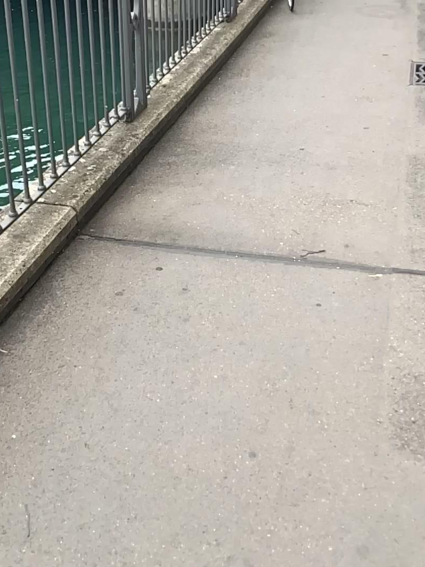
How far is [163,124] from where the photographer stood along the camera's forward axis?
4457 mm

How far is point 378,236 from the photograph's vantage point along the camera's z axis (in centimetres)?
328

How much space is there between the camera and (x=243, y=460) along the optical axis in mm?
2189

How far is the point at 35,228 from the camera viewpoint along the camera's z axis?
117 inches

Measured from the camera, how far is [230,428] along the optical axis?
90.4 inches

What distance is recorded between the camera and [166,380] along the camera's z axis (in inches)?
97.4

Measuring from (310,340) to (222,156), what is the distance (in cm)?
157

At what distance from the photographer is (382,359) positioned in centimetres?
258

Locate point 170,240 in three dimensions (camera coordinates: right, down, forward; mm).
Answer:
(-160, -166, 3260)

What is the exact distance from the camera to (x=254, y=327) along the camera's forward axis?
8.94 ft

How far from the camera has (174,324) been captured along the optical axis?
274cm

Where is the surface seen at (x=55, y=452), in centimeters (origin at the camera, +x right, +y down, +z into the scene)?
(-40, 43, 220)

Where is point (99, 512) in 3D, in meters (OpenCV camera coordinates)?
(-0.26, 0.53, 2.03)

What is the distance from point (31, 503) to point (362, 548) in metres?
0.77
